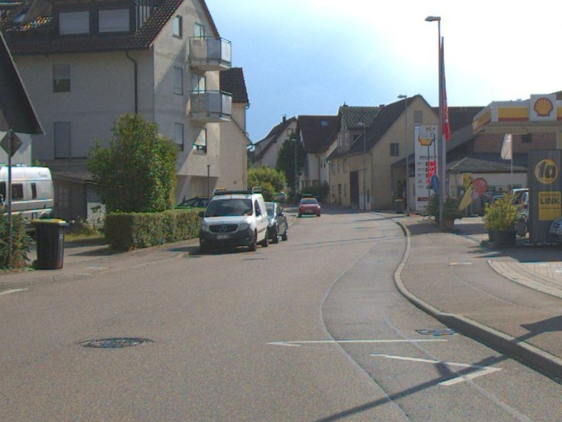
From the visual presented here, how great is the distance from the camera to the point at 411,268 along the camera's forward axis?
839 inches

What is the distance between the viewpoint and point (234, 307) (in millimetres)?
14715

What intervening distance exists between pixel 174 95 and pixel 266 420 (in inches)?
1865

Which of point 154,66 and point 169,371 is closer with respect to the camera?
point 169,371

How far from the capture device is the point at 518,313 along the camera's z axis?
12.1m

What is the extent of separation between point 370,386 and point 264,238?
2690 cm

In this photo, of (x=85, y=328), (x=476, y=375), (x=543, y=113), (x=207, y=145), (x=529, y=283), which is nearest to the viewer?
(x=476, y=375)

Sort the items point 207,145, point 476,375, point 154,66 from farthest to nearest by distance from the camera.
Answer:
point 207,145 → point 154,66 → point 476,375

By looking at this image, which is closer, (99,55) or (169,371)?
(169,371)

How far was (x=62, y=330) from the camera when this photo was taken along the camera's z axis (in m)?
12.4

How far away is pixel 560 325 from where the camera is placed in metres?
11.0

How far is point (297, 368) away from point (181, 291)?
836 centimetres

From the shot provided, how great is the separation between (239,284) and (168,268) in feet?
18.4

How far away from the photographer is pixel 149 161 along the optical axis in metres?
36.3

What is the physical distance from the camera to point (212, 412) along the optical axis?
24.5 ft

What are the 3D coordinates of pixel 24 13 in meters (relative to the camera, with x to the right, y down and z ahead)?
(-13.88, -10.22, 57.12)

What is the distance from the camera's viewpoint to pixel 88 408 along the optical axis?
25.2ft

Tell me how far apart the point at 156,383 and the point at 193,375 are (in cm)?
55

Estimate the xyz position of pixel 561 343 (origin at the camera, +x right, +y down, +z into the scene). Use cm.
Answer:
(268, 121, 969)

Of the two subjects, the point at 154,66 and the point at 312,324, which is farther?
the point at 154,66

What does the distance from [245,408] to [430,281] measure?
34.3 ft

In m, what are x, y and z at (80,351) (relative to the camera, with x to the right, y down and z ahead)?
(-2.02, 1.35, 10.61)

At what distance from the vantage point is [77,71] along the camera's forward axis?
52.9 meters
